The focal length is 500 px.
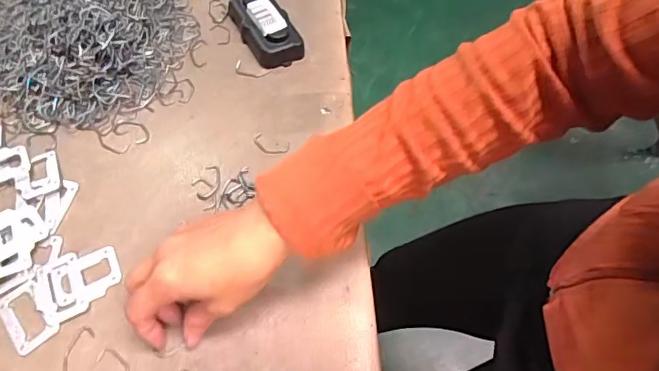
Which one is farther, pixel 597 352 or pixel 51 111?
pixel 51 111

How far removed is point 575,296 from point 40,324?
1.290ft

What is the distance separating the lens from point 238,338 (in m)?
0.372

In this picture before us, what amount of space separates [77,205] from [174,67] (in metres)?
0.175

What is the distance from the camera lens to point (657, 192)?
389 mm

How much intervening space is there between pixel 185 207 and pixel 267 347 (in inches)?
5.39

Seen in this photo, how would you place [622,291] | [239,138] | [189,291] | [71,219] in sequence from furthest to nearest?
[239,138], [71,219], [622,291], [189,291]

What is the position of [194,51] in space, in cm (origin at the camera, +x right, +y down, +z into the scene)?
(-14.4, -14.4, 51.5)

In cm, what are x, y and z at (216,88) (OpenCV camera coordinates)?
(-11.5, -9.9, 49.3)

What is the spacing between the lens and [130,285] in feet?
1.137

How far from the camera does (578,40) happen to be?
0.284 metres

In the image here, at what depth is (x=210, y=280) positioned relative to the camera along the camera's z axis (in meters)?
0.311

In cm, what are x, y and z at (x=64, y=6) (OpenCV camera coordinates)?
(-29.1, -19.6, 51.1)

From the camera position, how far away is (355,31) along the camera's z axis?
5.541 ft

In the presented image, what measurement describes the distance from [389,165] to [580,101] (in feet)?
0.376

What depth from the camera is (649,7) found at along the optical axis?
9.93 inches

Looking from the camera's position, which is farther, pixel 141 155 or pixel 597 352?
pixel 141 155

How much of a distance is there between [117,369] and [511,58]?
33.6cm

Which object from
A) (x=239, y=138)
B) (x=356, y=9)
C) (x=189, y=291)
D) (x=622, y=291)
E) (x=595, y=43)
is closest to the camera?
(x=595, y=43)

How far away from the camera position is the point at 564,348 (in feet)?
1.262

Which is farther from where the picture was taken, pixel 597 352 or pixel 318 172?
pixel 597 352

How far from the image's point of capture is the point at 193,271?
308 millimetres

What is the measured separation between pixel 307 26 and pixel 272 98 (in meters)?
0.110
